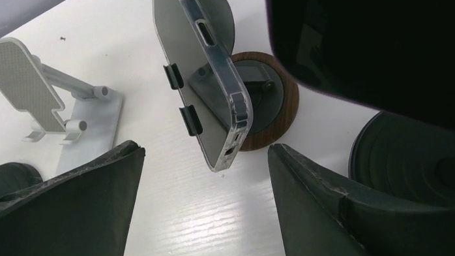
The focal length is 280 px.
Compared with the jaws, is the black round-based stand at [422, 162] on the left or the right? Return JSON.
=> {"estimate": "right"}
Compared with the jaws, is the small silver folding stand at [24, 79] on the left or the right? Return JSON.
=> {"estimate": "left"}
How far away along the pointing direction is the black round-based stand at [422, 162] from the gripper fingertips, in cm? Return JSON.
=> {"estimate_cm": 1.1}
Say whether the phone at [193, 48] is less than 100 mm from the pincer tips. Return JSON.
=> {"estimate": true}
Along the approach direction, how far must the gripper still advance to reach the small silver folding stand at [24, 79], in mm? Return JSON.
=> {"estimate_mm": 86}
